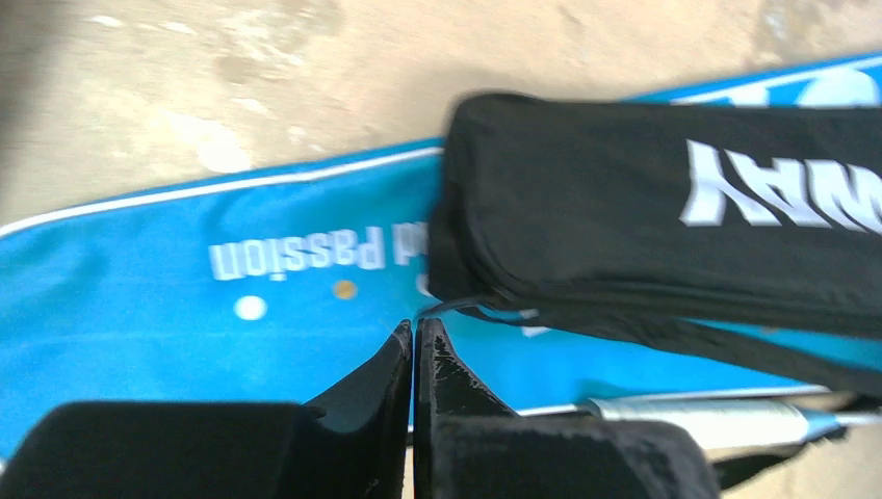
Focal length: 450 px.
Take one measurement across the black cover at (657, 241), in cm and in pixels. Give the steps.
Actual span ~ 12.7 cm
Edge pixels: (653, 347), (663, 106)
Span in pixels = sqrt((663 - 653)**2 + (347 - 106)**2) = 241 px
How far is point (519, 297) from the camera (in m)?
0.178
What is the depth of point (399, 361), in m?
0.104
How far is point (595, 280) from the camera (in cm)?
18.1
